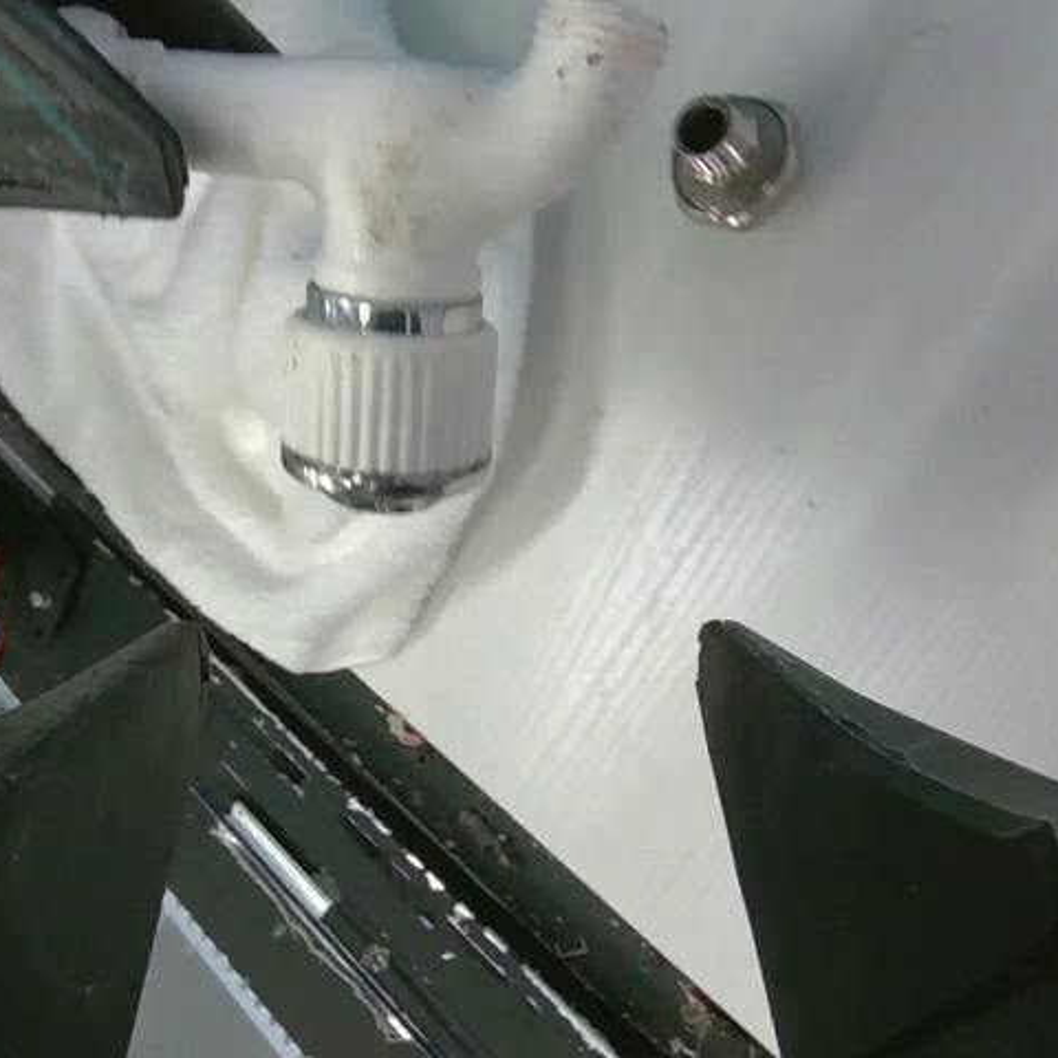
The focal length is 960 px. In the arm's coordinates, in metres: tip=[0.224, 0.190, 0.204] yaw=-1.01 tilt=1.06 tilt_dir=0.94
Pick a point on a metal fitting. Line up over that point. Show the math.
Metal fitting: pixel (732, 133)
Going straight down, the gripper lands at: (781, 610)
Error right in the image ≈ 0.002 m
Error up in the image ≈ 0.140 m
Image right, in the arm's axes = (cos(yaw), sin(yaw)) = (cos(-1.01), sin(-1.01)) = (0.532, -0.847)
Image up, in the arm's axes = (-sin(yaw), cos(yaw)) = (0.847, 0.532)
Move = error right × image right + error up × image up = 0.002 × (0.532, -0.847) + 0.140 × (0.847, 0.532) = (0.120, 0.073) m
Target = tip + move = (0.224, 0.190) + (0.120, 0.073) = (0.344, 0.263) m
Length of the move = √(0.120² + 0.073²) = 0.140 m
Lined up already (within 0.02 m)? 0.140 ≥ 0.02, so no
